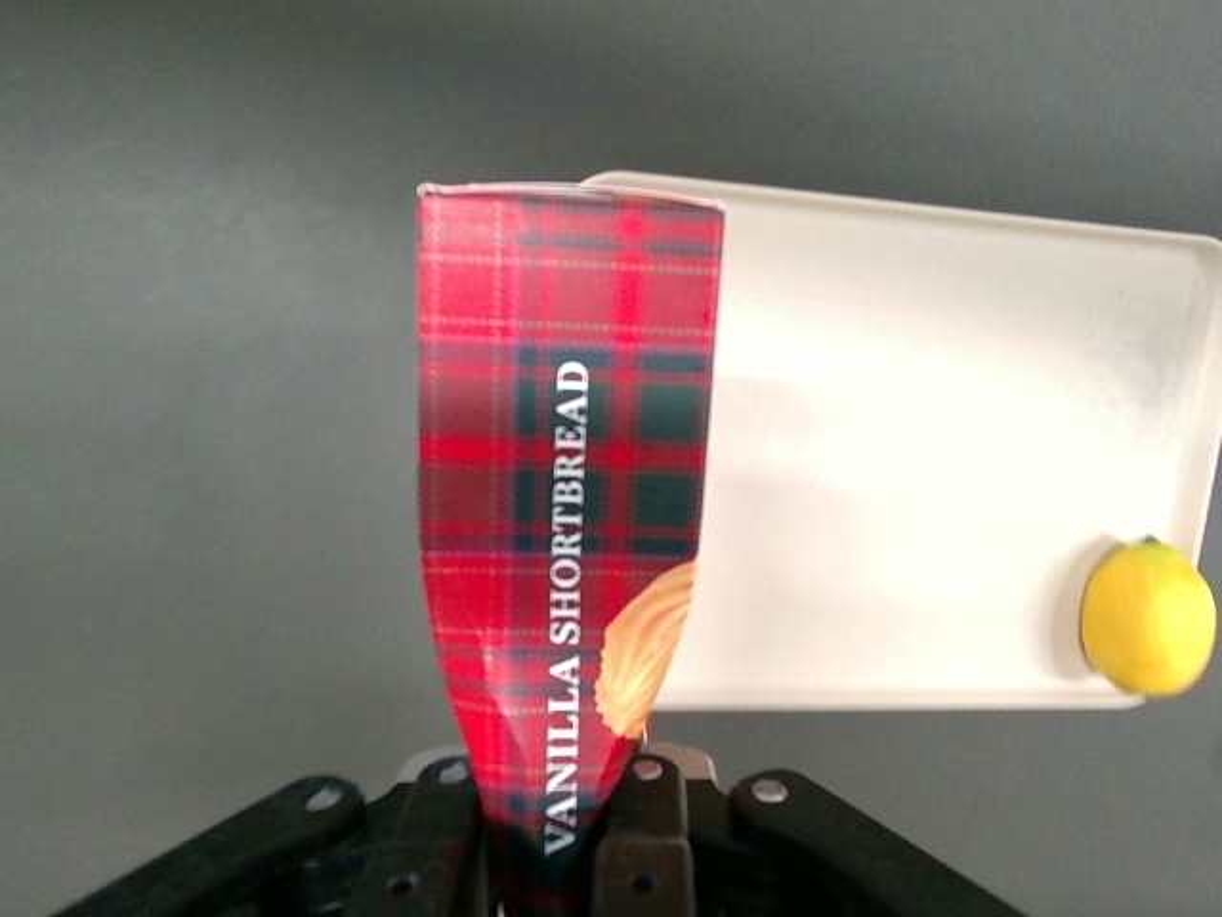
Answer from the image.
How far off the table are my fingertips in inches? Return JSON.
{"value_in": 8.6}

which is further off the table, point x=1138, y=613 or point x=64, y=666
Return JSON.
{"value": "point x=1138, y=613"}

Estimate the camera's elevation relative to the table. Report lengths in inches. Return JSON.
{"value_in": 14.6}

